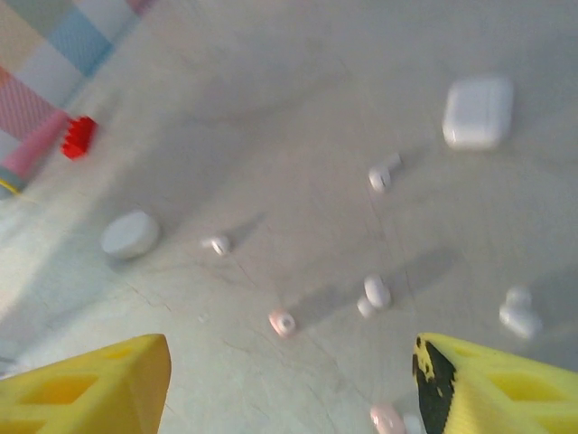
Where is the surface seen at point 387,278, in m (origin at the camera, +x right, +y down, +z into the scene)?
(0.072, 0.042, 0.248)

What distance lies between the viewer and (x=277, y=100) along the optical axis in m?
0.391

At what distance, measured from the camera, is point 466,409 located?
6.7 cm

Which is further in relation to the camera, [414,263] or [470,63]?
[470,63]

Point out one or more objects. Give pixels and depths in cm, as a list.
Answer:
- earbuds [373,291]: 23.6 cm

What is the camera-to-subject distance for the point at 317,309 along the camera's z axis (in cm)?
25.9

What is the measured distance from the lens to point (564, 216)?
0.220 metres

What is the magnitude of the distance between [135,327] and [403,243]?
0.803ft

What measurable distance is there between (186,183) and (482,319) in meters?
0.305

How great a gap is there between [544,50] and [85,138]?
1.825ft

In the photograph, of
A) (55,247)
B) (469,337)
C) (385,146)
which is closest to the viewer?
(469,337)

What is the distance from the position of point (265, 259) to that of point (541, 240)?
195 mm

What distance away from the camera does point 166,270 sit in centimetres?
34.0

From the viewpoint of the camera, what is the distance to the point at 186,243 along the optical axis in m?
0.345

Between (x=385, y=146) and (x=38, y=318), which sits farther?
(x=38, y=318)

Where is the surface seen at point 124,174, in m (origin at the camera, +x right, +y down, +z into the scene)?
(-0.204, -0.056, 0.450)

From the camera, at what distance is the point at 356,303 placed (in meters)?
0.249

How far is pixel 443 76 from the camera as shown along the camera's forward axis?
31.1 centimetres
